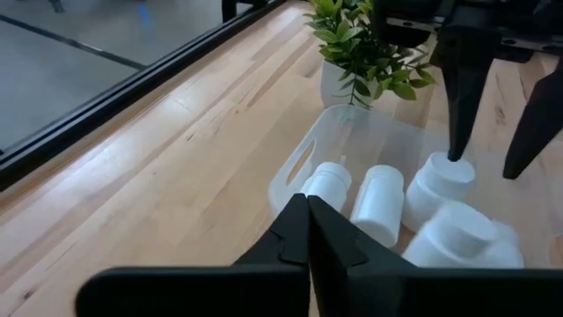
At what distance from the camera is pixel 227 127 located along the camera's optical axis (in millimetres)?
359

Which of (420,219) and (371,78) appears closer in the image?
(420,219)

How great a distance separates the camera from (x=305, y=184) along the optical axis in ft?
0.832

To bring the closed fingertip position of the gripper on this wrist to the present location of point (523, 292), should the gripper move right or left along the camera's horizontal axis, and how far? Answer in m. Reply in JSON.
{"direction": "right", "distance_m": 0.021}

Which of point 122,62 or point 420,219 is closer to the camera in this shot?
point 420,219

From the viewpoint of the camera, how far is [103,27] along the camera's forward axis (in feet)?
8.356

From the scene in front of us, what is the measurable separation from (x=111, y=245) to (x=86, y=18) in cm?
327.3

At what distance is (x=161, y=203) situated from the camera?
27.8 centimetres

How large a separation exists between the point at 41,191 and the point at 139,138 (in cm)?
10.6

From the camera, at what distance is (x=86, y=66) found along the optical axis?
210.2cm

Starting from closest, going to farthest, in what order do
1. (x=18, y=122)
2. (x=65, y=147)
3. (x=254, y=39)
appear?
(x=65, y=147) → (x=254, y=39) → (x=18, y=122)

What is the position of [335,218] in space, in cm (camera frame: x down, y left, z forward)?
(1.7, -1.5, 8.4)

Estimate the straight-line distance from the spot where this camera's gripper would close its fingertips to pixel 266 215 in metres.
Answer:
0.171

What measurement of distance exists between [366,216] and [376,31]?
14.4 cm

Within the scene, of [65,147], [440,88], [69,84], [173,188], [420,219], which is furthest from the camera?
[69,84]

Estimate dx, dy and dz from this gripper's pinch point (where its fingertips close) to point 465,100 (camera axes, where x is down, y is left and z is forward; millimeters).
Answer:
(-55, -100, 61)

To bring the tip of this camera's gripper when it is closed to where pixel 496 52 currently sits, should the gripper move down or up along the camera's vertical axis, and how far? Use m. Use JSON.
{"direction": "up", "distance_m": 0.082}

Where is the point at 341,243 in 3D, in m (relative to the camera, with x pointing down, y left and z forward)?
(0.020, -0.014, 0.069)

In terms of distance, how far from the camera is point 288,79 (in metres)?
0.442

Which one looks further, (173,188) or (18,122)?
(18,122)

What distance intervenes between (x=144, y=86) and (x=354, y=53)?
0.934 feet

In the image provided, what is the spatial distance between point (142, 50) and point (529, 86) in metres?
2.512

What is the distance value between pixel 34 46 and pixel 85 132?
276.6 cm

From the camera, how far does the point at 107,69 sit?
2085mm

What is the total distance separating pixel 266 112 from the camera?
38.4cm

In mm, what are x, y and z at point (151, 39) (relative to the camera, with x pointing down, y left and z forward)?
(-1044, 1130, 2428)

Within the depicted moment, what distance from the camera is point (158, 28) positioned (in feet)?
8.473
